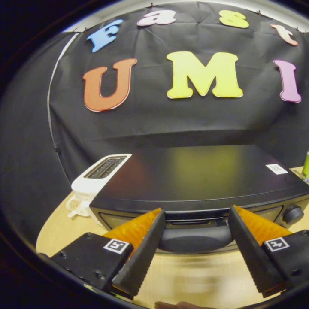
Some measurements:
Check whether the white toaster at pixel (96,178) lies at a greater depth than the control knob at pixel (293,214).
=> Yes
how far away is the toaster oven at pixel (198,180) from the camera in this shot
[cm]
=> ~19.3 cm
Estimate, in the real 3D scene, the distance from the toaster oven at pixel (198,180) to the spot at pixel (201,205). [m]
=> ~0.055 m
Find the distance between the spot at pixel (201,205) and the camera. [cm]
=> ~14.5 cm
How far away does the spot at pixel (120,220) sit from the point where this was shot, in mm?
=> ~173 mm
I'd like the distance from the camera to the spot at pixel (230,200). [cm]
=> ~13.9 cm
